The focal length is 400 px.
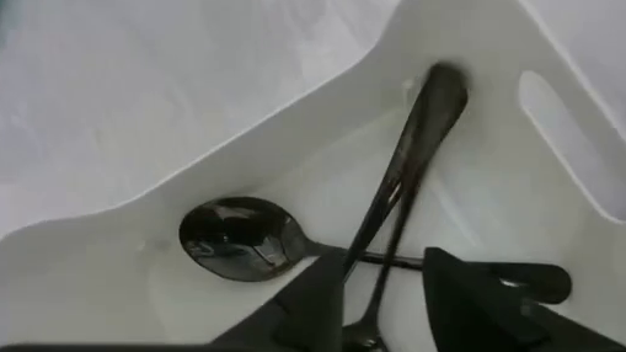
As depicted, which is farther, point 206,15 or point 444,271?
point 206,15

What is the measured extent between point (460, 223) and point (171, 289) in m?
0.14

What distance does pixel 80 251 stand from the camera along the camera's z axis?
0.499 feet

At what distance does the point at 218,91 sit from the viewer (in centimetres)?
21.9

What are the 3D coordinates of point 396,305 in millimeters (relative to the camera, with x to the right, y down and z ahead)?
(35, 54, 161)

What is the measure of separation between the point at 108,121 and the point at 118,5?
2.86 inches

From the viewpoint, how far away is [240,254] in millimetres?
174

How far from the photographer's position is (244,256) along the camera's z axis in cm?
17.4

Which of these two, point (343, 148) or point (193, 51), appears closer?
point (343, 148)

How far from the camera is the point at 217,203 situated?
0.587 feet

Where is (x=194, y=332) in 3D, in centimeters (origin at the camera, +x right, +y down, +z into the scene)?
(-5.5, 7.4, 18.8)

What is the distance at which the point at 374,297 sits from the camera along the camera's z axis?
0.530 feet

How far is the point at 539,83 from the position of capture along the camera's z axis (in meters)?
0.18

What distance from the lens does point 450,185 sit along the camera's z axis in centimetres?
17.0

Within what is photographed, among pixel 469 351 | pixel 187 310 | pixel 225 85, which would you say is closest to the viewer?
pixel 469 351

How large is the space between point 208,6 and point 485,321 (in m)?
0.23

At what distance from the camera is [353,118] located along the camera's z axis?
178 mm

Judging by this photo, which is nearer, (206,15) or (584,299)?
(584,299)

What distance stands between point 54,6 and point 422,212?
0.833 feet

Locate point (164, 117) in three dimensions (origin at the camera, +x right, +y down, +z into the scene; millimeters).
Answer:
(-80, -31, 224)

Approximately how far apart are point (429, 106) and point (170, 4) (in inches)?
6.61

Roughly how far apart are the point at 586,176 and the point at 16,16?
1.094 feet

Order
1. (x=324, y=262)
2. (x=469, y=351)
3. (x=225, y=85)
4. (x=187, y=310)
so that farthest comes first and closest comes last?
(x=225, y=85) > (x=187, y=310) > (x=324, y=262) > (x=469, y=351)
